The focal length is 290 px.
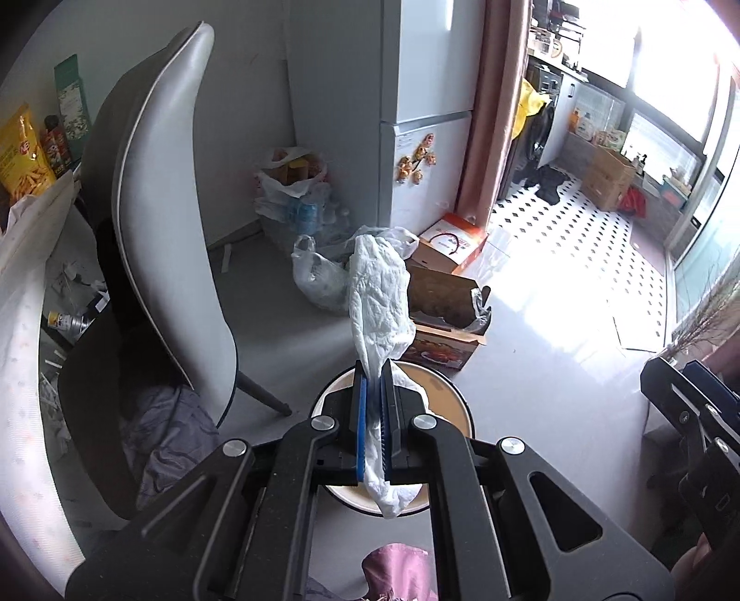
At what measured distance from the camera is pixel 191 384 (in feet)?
1.008

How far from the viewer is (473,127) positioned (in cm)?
89.8

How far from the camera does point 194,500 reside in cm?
4.5

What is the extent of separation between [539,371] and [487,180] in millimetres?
755

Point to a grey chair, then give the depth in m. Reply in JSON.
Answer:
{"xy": [157, 208], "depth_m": 0.184}

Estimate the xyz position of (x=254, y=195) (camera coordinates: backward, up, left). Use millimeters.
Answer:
(-1045, 413, 469)

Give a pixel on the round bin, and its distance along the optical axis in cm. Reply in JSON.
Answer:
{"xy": [456, 407], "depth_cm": 40.8}

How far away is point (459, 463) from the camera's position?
59 mm

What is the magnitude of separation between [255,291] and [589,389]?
1340 millimetres

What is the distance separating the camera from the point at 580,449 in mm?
657

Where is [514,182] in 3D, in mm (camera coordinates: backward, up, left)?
(-1481, 698, -887)

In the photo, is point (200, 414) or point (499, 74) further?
point (499, 74)

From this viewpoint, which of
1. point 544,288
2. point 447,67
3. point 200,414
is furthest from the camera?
point 544,288

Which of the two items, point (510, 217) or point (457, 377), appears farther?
point (510, 217)

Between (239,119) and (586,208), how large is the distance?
2207mm

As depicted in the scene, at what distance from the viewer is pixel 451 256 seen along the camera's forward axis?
3.371 feet

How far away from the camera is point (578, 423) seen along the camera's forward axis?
28.13 inches

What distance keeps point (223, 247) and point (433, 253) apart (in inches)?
35.68

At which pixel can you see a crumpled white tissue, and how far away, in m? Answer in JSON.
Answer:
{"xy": [379, 301], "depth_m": 0.122}

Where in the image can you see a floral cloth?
(23, 416)

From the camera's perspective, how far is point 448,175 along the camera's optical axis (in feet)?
3.318
